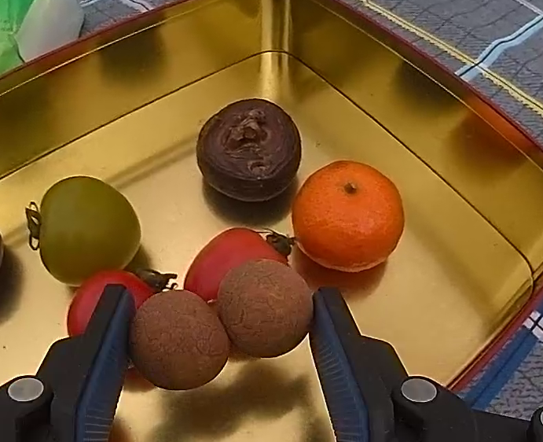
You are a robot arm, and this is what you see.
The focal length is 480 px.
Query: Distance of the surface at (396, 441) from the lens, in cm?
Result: I'd estimate 7.6 cm.
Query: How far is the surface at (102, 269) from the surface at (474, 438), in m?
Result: That's roughly 0.119 m.
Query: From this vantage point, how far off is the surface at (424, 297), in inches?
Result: Approximately 6.6 in.
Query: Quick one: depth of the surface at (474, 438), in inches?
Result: 2.8 in or so.
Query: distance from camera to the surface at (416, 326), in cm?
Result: It's roughly 16.2 cm from the lens.
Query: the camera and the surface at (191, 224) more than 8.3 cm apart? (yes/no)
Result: Yes.
